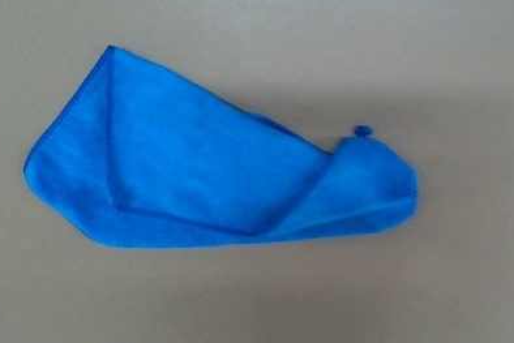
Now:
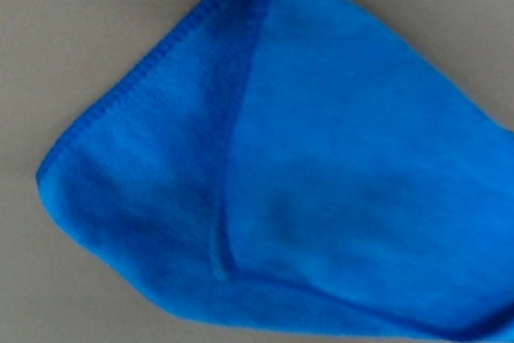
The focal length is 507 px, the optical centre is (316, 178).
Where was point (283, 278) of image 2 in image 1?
[154, 211]
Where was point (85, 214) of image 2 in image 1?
[48, 186]
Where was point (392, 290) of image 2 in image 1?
[213, 210]
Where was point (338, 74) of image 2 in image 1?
[154, 96]
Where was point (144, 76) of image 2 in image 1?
[69, 110]
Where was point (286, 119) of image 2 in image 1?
[136, 121]
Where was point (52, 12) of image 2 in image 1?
[26, 87]
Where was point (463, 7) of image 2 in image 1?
[204, 57]
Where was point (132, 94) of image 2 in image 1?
[64, 120]
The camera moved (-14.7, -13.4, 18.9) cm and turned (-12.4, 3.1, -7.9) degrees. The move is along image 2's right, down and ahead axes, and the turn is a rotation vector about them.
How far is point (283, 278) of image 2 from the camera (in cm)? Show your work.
In image 1: (154, 211)
Lens distortion: small
Without the rotation = (154, 211) rotated by (12.4, -3.1, 7.9) degrees = (125, 75)
Parallax in y = 75 - 278 = -203 px
Pixels from centre = 75 - 178 = -103 px
Depth = (focal length * move down - pixels from centre * move ahead) / parallax = (507 * (-13.4) - (-103) * 18.9) / (-203) = (-6793.8 - (-1946.7)) / (-203) = -4847.1 / (-203) = 23.9 cm
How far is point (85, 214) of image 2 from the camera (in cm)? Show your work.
In image 1: (48, 186)
Lens distortion: small
Without the rotation = (48, 186) rotated by (12.4, -3.1, 7.9) degrees = (13, 32)
Parallax in y = 32 - 214 = -182 px
Pixels from centre = 32 - 178 = -146 px
Depth = (focal length * move down - pixels from centre * move ahead) / parallax = (507 * (-13.4) - (-146) * 18.9) / (-182) = (-6793.8 - (-2759.4)) / (-182) = -4034.4 / (-182) = 22.2 cm
